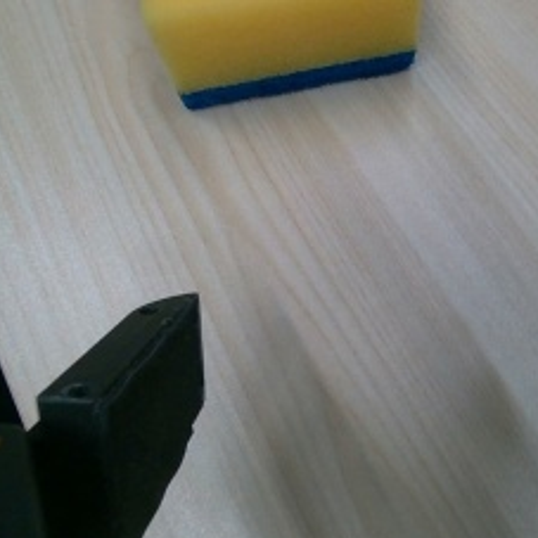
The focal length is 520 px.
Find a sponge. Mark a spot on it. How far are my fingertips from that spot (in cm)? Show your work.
Where the fingertips would meet: at (383, 323), depth ~ 11.2 cm
Sponge: at (245, 48), depth ~ 13.1 cm
Forward = object depth - fingertip depth = 13.1 - 11.2 = 1.9 cm
Right of the fingertips ~ -3.4 cm
Down from the fingertips ~ -6.9 cm
Straight-line distance = sqrt(forward**2 + right**2 + down**2) = sqrt(1.9**2 + (-3.4)**2 + (-6.9)**2) = 7.9 cm
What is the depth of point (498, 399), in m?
0.13
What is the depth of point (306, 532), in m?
0.12
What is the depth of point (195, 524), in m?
0.12
